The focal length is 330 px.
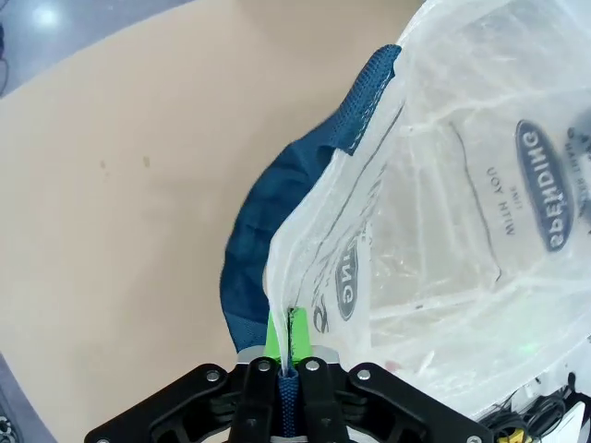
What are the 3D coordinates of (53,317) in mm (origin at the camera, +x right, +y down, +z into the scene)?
(-309, 117, 354)

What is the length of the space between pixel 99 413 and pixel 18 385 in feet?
0.471

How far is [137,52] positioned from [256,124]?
7.04 inches

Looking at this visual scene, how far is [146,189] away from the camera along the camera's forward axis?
364 mm

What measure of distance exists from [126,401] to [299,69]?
49.4 cm

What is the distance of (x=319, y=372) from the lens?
0.094 metres

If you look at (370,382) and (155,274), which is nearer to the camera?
(370,382)

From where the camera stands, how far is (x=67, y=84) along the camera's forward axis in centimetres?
33.0

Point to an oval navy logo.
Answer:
(545,185)

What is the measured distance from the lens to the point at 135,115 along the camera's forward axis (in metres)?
0.352

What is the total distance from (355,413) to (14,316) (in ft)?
1.561

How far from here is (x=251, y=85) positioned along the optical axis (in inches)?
14.63

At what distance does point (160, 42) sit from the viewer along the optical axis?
346 millimetres

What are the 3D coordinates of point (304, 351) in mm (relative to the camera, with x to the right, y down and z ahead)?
(6, 42, 109)

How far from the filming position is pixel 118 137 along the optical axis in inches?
13.83

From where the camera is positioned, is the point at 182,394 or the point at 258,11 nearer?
the point at 182,394

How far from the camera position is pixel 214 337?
395 mm
